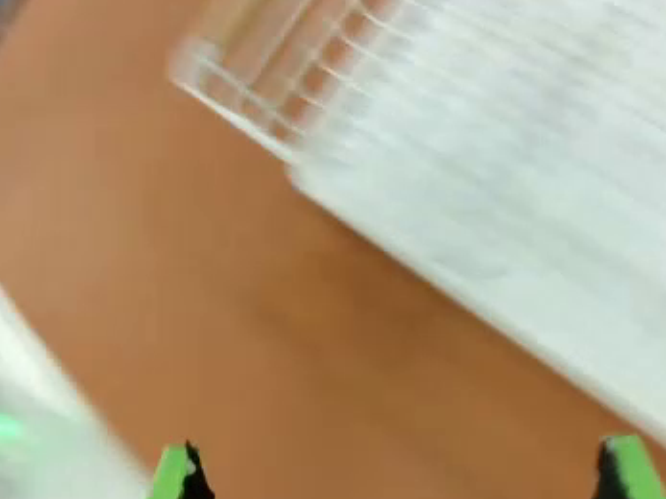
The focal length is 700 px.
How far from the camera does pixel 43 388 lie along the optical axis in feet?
2.501

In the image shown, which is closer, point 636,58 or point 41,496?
point 636,58

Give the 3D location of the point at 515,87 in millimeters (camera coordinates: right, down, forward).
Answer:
(126, -115, 470)

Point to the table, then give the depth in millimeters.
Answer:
[434,457], 439 millimeters

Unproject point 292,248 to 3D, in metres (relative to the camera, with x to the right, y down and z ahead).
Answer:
(-0.031, -0.001, 0.534)

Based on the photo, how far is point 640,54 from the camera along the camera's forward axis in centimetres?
43.3

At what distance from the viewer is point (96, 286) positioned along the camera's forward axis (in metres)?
0.635

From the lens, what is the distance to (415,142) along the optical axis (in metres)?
0.495

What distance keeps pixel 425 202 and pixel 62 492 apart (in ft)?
1.728

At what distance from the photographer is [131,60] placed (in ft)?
2.261

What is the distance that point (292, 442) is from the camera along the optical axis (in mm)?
494

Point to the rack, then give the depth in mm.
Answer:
[626, 189], 416 mm

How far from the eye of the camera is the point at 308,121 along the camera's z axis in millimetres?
553

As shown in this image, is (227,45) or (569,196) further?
(227,45)

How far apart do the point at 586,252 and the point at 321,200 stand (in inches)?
7.89

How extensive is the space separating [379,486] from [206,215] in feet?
0.880

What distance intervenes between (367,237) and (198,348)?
17.0cm

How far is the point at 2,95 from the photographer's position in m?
0.811
